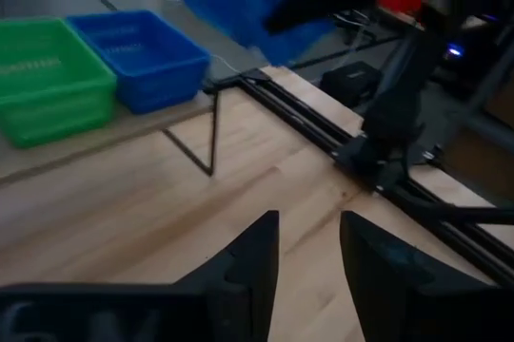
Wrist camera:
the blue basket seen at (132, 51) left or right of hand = left
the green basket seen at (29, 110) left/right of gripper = left
